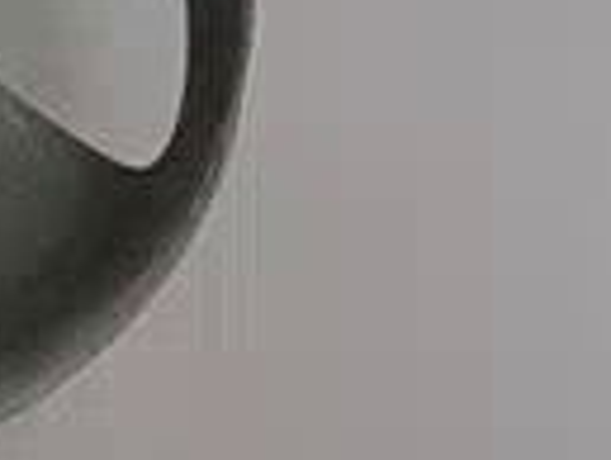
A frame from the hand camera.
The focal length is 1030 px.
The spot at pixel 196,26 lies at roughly 12.1 inches from the camera.
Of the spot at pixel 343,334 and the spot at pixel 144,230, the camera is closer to the spot at pixel 144,230.
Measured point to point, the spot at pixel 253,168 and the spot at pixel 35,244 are 5.3 inches apart.
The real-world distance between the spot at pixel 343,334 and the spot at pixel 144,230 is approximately 5.2 inches.
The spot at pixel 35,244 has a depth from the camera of 10.7 inches.
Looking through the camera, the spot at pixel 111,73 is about 15.0 inches away.
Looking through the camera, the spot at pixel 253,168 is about 15.5 inches away.
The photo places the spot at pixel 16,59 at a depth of 14.4 inches.
